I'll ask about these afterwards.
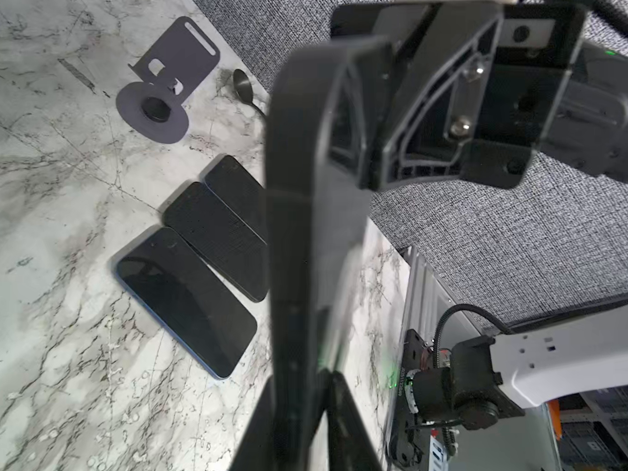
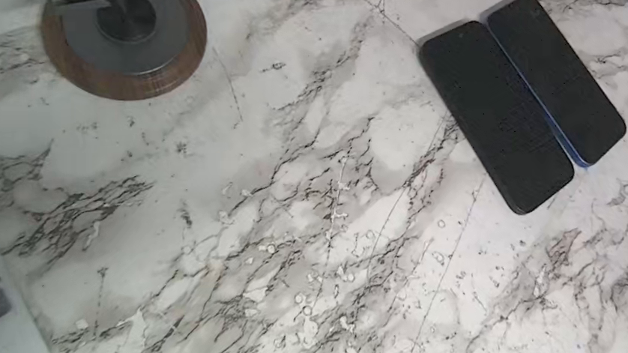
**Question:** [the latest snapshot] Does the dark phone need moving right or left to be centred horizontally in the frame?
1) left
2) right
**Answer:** 1) left

